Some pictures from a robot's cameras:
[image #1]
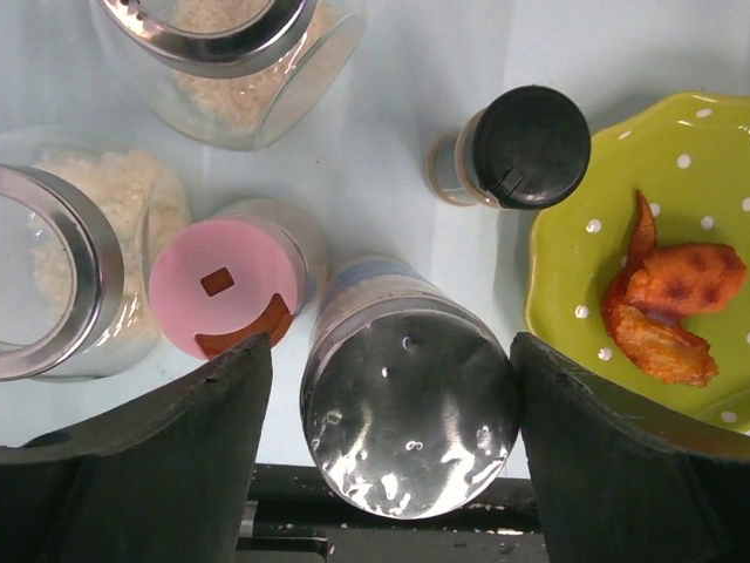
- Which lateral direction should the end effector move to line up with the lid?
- right
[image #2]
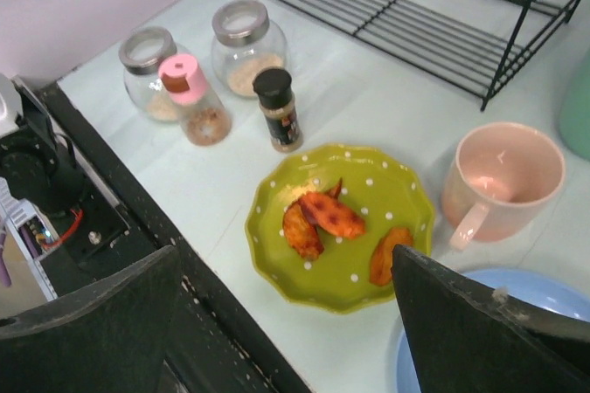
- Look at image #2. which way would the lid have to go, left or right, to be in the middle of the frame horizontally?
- right
